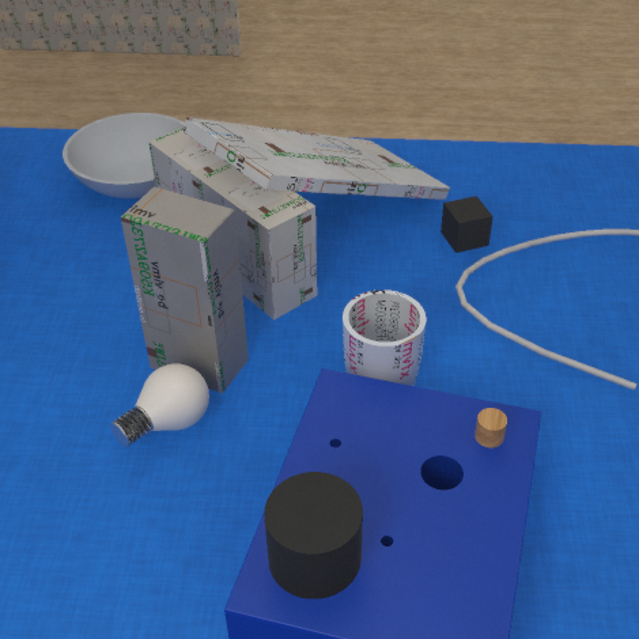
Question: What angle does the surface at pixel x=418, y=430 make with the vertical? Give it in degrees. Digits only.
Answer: 90

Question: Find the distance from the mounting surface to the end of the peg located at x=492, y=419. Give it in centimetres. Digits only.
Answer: 1.4

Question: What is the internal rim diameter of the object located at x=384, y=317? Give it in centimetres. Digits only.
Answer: 4.1

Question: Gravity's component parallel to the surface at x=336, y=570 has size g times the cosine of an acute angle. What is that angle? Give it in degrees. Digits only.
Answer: 0

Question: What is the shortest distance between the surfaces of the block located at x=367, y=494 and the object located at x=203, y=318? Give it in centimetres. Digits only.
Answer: 5.8

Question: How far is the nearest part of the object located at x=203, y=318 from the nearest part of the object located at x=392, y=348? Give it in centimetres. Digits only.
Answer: 6.1

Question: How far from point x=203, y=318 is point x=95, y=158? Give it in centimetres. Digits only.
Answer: 26.9

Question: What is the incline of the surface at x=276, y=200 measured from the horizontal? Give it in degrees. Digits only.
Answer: 0

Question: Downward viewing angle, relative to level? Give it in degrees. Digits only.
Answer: 43

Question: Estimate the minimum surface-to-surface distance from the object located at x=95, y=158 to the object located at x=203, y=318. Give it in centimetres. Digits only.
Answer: 13.5

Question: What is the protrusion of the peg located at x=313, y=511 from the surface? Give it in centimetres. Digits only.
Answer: 3.6

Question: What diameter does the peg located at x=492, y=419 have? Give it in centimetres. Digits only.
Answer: 1.6

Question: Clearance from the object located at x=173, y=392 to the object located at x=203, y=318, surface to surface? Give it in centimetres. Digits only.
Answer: 0.8

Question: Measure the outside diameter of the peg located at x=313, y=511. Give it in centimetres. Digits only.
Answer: 4.4

